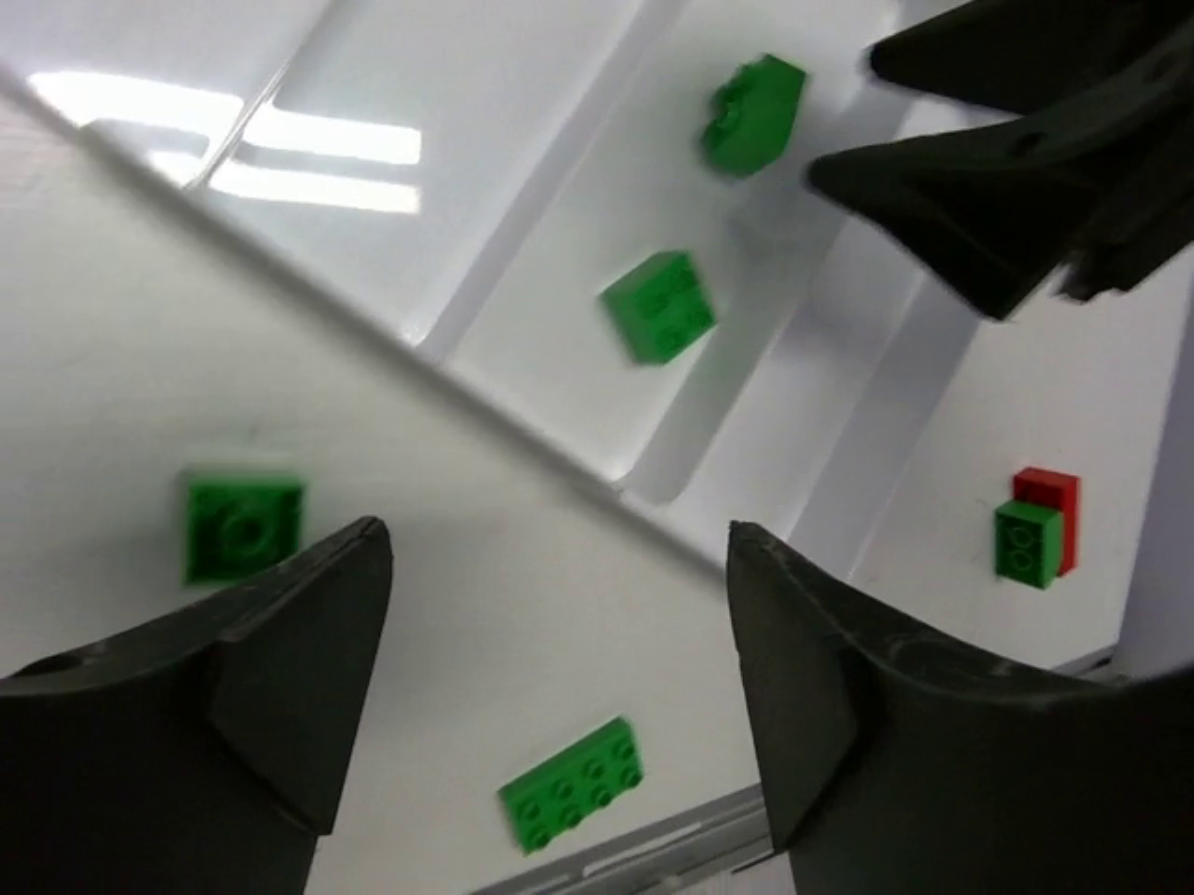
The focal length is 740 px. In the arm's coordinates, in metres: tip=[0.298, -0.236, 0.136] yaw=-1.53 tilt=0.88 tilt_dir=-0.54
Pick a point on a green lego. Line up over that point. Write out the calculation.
Green lego: at (579, 782)
Going straight down, the gripper lands at: (373, 448)
Error right in the picture ≈ 0.080 m
Error up in the picture ≈ -0.154 m
Picture right, in the arm's axes = (cos(yaw), sin(yaw)) = (cos(-1.53), sin(-1.53)) = (0.041, -0.999)
Picture up, in the arm's axes = (-sin(yaw), cos(yaw)) = (0.999, 0.041)
Move = error right × picture right + error up × picture up = 0.080 × (0.041, -0.999) + (-0.154) × (0.999, 0.041) = (-0.151, -0.086) m
New position = tip + move = (0.298, -0.236) + (-0.151, -0.086) = (0.147, -0.322) m
Length of the move = √((-0.151)² + (-0.086)²) = 0.174 m
Lined up before moving (within 0.02 m)? 0.174 ≥ 0.02, so no
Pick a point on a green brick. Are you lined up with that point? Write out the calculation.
Green brick: at (1030, 532)
Going straight down, the gripper lands at: (373, 448)
Error right in the picture ≈ 0.391 m
Error up in the picture ≈ -0.086 m
Picture right, in the arm's axes = (cos(yaw), sin(yaw)) = (cos(-1.53), sin(-1.53)) = (0.041, -0.999)
Picture up, in the arm's axes = (-sin(yaw), cos(yaw)) = (0.999, 0.041)
Move = error right × picture right + error up × picture up = 0.391 × (0.041, -0.999) + (-0.086) × (0.999, 0.041) = (-0.070, -0.394) m
New position = tip + move = (0.298, -0.236) + (-0.070, -0.394) = (0.228, -0.630) m
Length of the move = √((-0.070)² + (-0.394)²) = 0.400 m
Lined up (within 0.02 m)? 0.400 ≥ 0.02, so no
